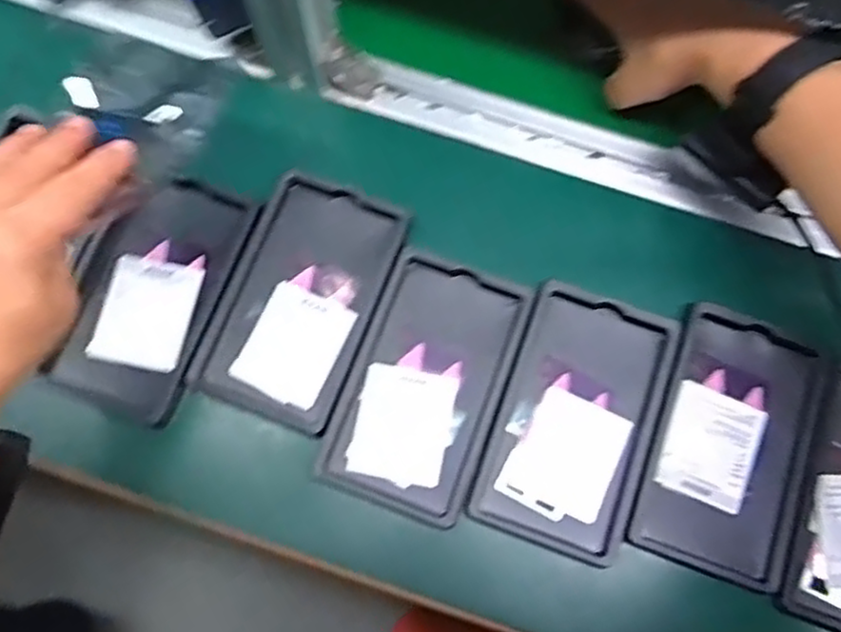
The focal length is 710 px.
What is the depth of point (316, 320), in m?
0.46
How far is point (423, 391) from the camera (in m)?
0.45
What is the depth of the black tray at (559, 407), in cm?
44.8
